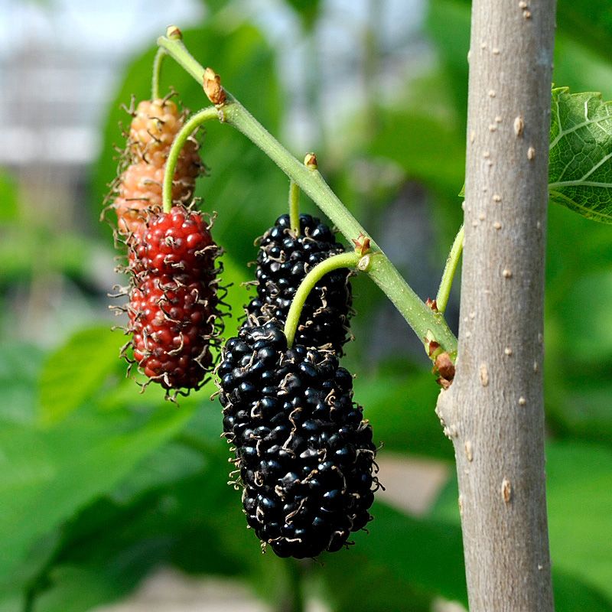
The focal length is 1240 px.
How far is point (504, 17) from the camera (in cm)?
14.1
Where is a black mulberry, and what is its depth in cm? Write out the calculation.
Location: (295, 441)
Endpoints: (261, 327), (330, 549)
Apparent size = sqrt((330 - 261)^2 + (549 - 327)^2) = 232 px
Actual size: about 2.9 cm
Depth = focal length * actual size / apparent size = 1240 * 2.9 / 232 = 15.5 cm
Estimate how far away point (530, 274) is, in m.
0.14
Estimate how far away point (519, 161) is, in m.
0.14
